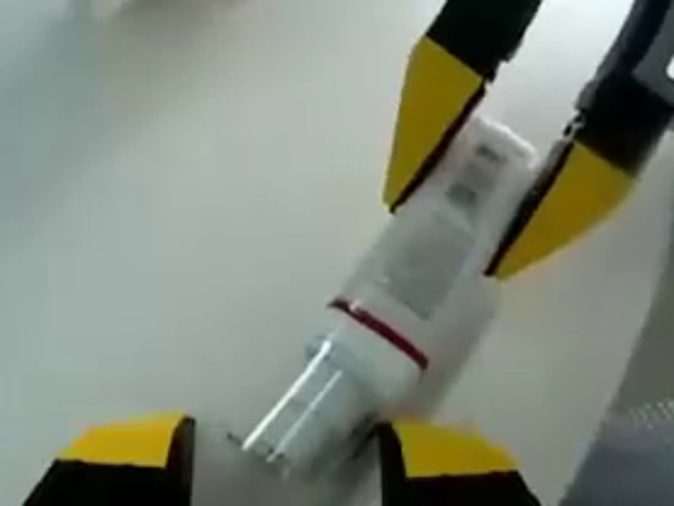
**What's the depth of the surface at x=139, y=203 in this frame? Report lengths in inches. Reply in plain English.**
The camera sees the surface at x=139, y=203 at a depth of 6.2 in.

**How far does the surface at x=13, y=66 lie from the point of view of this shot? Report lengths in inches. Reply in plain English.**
The camera sees the surface at x=13, y=66 at a depth of 7.0 in.

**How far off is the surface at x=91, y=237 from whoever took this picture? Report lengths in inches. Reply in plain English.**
The z-distance from the camera to the surface at x=91, y=237 is 5.9 in.

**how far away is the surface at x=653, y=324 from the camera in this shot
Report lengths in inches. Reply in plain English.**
The distance between the lens and the surface at x=653, y=324 is 6.4 in.

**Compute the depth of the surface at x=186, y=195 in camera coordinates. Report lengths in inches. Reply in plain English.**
Looking through the camera, the surface at x=186, y=195 is about 6.4 in away.

